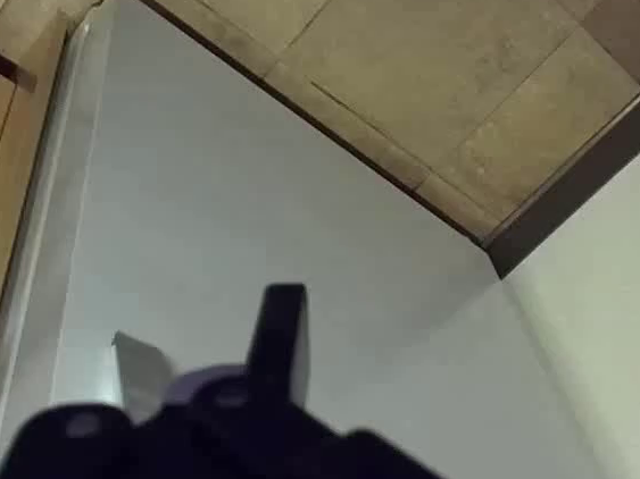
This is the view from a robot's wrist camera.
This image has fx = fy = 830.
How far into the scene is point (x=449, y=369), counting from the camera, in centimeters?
98.0 cm

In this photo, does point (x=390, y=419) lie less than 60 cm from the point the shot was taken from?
no

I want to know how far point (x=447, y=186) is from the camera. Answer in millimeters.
1446 mm

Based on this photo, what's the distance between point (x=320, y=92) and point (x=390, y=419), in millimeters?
650 mm

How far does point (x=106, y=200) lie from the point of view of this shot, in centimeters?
72.4 cm

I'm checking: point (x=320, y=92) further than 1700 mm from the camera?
no

